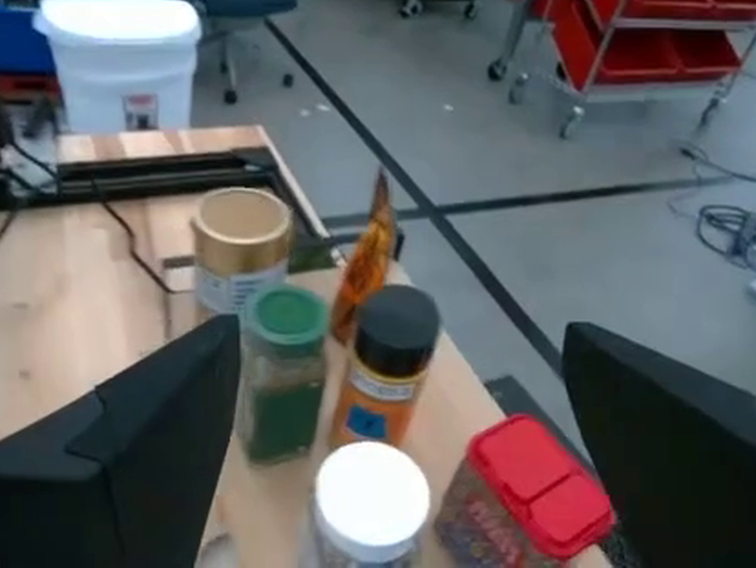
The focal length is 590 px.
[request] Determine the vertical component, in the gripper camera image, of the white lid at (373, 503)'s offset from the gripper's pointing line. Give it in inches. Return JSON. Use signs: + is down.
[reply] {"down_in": 4.7}
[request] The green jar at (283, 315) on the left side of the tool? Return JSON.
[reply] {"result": true}
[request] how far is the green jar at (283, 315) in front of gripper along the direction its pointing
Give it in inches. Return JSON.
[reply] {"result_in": 6.9}
